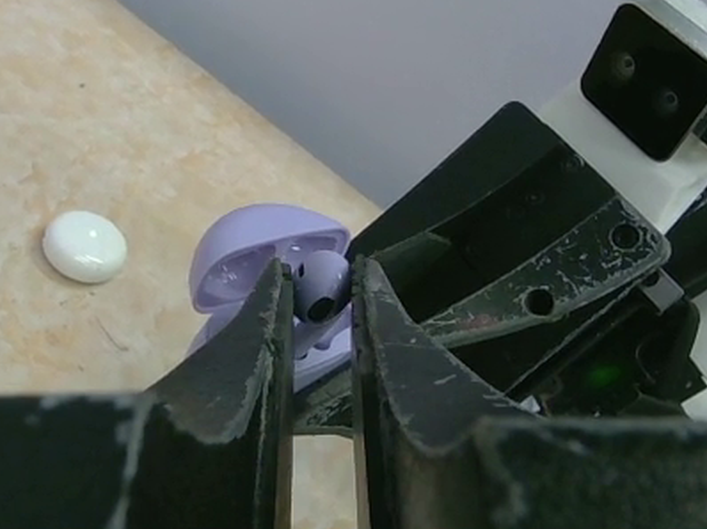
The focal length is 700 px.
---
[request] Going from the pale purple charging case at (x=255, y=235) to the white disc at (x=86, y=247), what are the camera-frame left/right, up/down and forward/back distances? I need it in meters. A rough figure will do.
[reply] 0.12 m left, 0.02 m down and 0.25 m forward
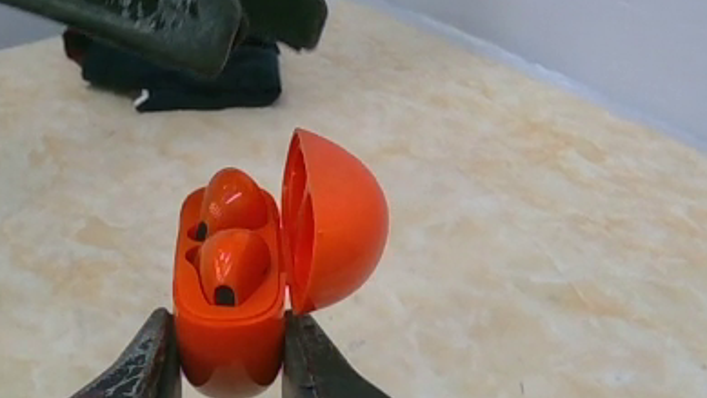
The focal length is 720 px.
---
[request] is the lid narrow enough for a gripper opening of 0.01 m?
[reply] no
